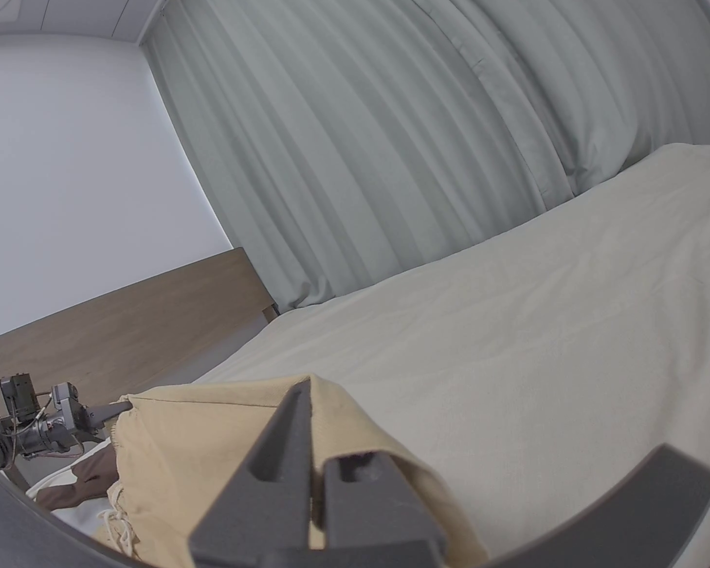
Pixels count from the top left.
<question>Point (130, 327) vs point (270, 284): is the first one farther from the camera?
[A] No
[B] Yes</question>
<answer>A</answer>
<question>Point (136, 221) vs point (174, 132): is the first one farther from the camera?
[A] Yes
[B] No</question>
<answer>B</answer>
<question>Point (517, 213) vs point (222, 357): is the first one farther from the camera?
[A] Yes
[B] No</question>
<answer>B</answer>
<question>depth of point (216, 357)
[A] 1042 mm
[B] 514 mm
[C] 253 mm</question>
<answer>A</answer>
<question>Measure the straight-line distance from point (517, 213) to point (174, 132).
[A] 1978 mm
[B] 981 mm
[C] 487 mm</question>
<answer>A</answer>
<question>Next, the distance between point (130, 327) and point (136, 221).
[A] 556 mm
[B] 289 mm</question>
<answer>A</answer>
